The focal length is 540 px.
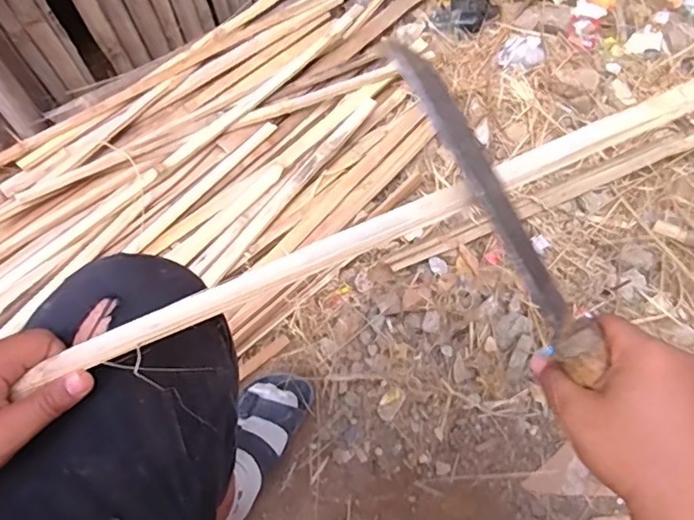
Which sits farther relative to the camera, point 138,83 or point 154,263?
point 138,83

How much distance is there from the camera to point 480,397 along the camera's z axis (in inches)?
31.57

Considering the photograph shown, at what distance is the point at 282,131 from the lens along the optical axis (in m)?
1.023

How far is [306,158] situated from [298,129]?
0.091m

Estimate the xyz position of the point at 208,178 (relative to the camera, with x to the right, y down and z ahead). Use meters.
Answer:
(-0.236, -0.140, 0.965)

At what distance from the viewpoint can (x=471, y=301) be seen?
87.2 cm

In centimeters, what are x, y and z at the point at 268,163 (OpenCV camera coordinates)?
(-13.4, -16.7, 96.3)

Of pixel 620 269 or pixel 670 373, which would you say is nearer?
pixel 670 373

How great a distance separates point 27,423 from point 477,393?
0.603m

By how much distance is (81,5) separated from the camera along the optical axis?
0.957 m

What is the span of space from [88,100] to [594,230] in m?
0.919

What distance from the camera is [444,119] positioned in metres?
0.345

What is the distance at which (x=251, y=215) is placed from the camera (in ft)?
3.030

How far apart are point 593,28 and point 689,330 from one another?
719mm

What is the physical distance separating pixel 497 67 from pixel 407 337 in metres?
0.618

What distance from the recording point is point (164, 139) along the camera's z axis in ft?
3.201

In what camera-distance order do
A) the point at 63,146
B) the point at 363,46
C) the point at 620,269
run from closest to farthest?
the point at 620,269 < the point at 63,146 < the point at 363,46

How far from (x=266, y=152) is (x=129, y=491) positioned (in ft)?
2.278

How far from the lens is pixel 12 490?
1.295 ft

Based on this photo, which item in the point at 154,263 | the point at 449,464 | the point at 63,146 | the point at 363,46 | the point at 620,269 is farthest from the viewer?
the point at 363,46

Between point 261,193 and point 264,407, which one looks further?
point 261,193

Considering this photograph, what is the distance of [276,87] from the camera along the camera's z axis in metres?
1.031

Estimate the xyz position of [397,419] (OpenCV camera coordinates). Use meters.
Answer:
(0.078, 0.243, 0.815)
